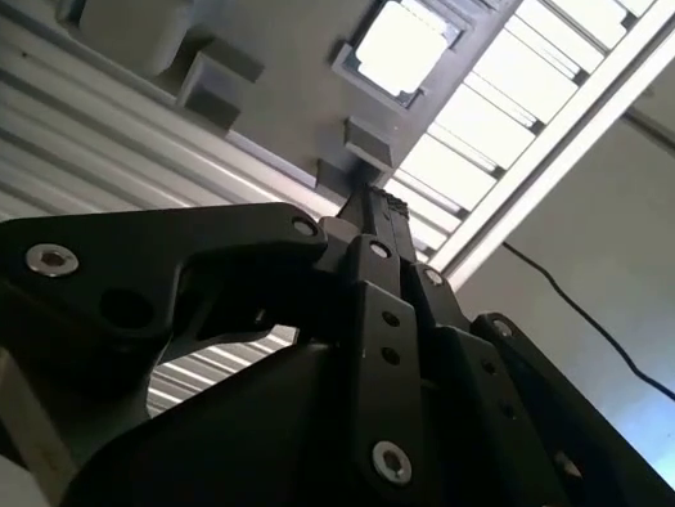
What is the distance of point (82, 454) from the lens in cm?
6.3

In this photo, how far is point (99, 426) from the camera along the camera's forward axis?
0.219 feet

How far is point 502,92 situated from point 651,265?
4.433 ft

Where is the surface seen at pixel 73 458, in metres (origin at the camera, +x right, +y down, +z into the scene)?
(-0.031, 0.024, 0.062)

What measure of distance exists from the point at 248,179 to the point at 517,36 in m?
0.20

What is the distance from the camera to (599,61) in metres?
0.31

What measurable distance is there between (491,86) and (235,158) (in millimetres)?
176

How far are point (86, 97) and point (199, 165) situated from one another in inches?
3.19

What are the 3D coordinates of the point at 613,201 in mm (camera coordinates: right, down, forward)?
(725, -137, 1293)

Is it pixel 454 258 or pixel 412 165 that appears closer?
pixel 412 165

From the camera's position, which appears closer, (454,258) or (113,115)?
(113,115)

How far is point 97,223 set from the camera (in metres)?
0.08

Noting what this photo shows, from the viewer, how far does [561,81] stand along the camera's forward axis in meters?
0.31

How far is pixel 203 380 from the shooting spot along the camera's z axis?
1.544 feet

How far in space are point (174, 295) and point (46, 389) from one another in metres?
0.02

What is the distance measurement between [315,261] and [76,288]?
1.97 inches

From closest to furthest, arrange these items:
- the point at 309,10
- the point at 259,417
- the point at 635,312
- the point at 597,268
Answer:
the point at 259,417 → the point at 309,10 → the point at 597,268 → the point at 635,312

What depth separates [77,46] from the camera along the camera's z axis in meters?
0.31

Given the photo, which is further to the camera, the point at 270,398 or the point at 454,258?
the point at 454,258

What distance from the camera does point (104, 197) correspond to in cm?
36.7

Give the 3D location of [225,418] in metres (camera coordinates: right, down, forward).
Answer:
(-0.015, 0.022, 0.068)

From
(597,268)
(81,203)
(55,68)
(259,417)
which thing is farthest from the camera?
(597,268)

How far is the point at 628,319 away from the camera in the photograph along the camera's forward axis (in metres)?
1.53
